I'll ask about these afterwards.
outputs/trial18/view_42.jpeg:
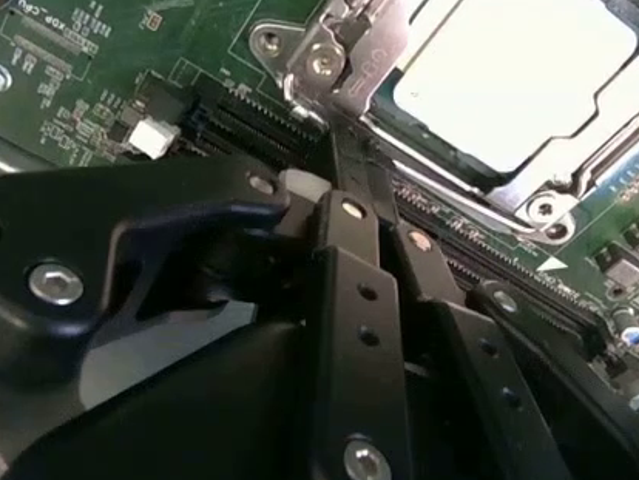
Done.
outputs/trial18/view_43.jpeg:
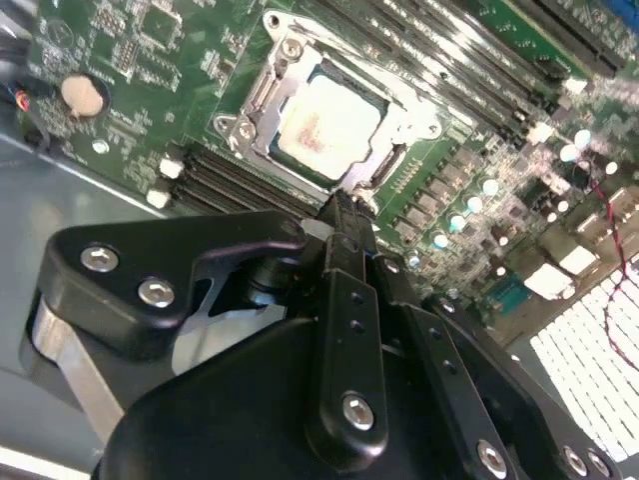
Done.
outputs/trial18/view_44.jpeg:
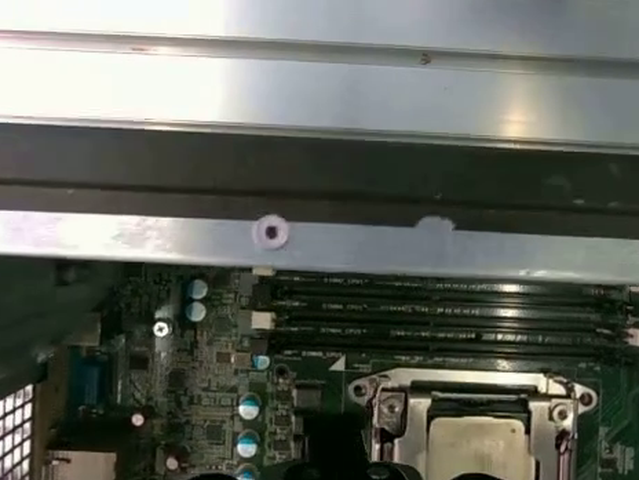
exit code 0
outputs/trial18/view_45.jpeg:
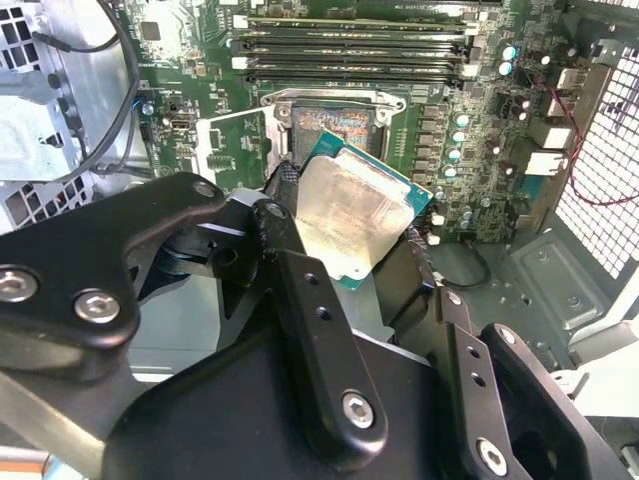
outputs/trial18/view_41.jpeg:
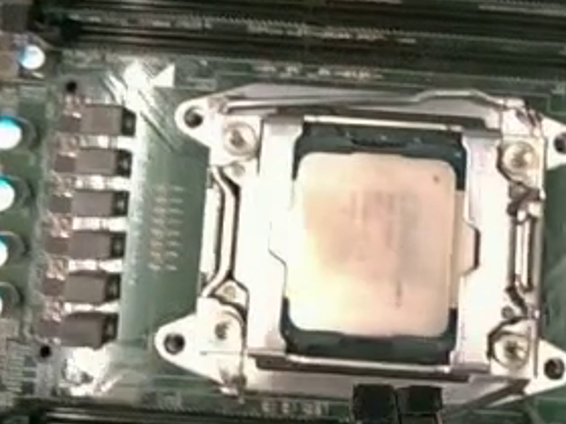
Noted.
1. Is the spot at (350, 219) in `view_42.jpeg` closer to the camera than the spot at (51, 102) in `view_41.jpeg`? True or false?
True.
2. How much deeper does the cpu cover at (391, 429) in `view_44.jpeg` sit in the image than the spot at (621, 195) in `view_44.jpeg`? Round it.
Around 6in.
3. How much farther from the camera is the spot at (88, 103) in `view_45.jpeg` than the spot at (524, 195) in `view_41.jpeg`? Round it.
4in.
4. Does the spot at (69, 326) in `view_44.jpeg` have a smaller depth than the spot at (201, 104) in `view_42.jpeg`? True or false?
False.
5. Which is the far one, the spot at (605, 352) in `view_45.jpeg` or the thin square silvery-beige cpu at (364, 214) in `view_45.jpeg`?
The spot at (605, 352) in `view_45.jpeg`.
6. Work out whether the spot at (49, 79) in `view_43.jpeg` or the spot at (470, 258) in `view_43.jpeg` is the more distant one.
The spot at (470, 258) in `view_43.jpeg`.
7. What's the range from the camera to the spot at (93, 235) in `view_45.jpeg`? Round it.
Around 3in.
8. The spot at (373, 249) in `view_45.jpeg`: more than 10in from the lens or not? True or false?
False.
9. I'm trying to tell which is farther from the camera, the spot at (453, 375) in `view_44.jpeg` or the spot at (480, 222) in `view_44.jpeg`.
The spot at (453, 375) in `view_44.jpeg`.
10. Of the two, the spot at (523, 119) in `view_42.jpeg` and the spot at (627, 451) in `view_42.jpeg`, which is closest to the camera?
The spot at (627, 451) in `view_42.jpeg`.
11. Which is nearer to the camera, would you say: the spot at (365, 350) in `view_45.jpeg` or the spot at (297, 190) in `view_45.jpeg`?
The spot at (365, 350) in `view_45.jpeg`.
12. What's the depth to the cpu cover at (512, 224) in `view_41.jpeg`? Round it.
Around 8in.
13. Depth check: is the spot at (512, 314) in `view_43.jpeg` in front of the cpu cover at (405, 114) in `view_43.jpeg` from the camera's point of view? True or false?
False.
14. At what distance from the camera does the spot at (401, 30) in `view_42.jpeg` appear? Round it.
Around 5in.
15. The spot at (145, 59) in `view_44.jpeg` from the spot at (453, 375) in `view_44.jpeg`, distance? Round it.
Around 8in.
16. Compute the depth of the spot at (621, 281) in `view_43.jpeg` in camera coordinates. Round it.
Around 8in.
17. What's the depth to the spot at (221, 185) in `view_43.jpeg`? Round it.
Around 9in.
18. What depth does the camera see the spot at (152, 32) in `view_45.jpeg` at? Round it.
Around 10in.
